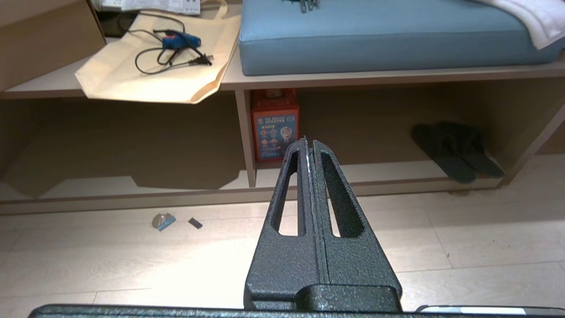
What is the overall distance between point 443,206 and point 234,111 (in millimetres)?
794

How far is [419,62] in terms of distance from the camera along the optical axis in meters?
0.632

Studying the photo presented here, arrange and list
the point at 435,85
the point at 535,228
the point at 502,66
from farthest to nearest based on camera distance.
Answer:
1. the point at 435,85
2. the point at 535,228
3. the point at 502,66

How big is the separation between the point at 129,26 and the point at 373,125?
83.1cm

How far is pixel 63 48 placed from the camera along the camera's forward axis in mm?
660

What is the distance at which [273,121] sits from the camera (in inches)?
32.84

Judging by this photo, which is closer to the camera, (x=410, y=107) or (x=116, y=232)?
(x=116, y=232)

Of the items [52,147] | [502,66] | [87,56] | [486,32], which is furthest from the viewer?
[52,147]

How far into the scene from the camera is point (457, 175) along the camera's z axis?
2.851ft

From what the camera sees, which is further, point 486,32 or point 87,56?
point 87,56

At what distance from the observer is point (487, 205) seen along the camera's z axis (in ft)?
2.950

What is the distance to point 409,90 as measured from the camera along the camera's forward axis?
1.201m

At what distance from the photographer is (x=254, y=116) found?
82.0 centimetres

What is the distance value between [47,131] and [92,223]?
0.462m

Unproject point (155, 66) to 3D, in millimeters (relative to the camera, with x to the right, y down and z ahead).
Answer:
(-294, -222, 657)

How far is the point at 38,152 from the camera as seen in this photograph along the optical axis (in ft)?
3.209

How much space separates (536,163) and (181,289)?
1.239 metres

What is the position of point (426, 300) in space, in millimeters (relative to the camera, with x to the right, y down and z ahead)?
(352, 338, 700)

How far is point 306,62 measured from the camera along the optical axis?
2.026 ft

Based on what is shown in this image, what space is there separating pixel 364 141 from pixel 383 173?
15.1 centimetres

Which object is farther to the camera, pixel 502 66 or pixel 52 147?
pixel 52 147

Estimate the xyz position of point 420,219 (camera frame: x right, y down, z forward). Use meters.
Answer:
(0.415, 0.172, 0.866)

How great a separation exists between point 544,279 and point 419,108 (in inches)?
25.79
